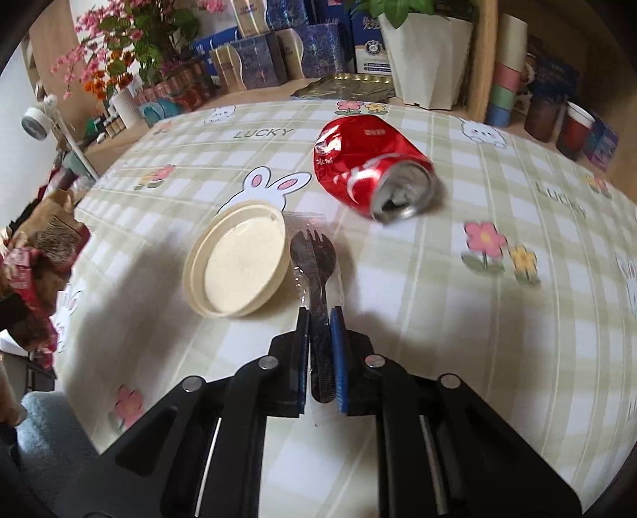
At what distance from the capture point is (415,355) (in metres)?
0.129

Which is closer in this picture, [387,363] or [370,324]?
[387,363]

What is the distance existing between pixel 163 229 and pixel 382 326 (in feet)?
0.763

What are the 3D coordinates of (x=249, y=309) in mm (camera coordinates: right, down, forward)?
(-44, 34, 147)

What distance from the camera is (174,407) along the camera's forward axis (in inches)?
2.05

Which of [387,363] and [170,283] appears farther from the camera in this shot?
[170,283]

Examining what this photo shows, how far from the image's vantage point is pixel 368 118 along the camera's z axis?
0.598ft

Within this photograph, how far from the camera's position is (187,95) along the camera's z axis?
53.8 cm

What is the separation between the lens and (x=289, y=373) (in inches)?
2.95

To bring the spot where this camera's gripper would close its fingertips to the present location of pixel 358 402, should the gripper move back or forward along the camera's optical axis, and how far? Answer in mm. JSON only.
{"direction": "back", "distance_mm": 64}

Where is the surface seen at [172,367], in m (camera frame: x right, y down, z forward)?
(-0.105, 0.080, 0.140)

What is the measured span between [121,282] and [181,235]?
8.6cm

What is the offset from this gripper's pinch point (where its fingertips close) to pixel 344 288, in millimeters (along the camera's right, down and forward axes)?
(16, -15, 31)

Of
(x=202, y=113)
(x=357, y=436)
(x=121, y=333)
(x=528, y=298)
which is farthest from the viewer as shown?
(x=202, y=113)

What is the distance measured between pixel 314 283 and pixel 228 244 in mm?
92

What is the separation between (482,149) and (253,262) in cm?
29.3

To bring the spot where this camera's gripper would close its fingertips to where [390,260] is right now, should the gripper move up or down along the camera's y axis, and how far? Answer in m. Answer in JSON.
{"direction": "up", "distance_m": 0.033}

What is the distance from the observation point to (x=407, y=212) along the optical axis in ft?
0.601

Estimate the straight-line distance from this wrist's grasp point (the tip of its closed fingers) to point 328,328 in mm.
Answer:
11

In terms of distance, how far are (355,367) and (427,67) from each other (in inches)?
17.34

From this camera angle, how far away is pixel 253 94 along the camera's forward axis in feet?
1.791

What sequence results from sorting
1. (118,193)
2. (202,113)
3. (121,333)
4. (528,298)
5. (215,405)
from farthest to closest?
1. (202,113)
2. (118,193)
3. (121,333)
4. (528,298)
5. (215,405)

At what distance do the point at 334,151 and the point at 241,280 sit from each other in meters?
0.118

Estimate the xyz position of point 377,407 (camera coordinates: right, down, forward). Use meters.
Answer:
(0.018, 0.048, 0.065)

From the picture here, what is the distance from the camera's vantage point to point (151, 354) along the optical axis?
14.7cm

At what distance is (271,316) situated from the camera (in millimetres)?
156

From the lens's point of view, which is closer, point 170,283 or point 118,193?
point 170,283
